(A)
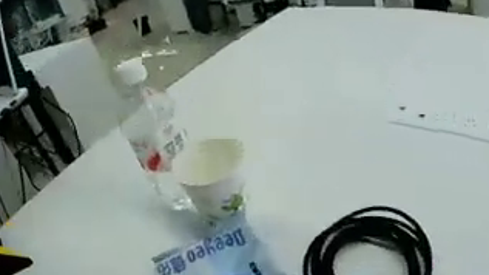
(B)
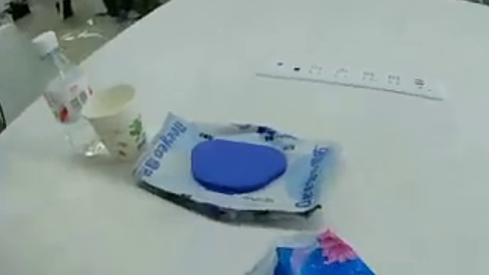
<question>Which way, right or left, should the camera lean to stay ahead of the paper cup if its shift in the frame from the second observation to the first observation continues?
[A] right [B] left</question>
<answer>A</answer>
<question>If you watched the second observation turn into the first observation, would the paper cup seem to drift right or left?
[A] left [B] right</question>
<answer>B</answer>
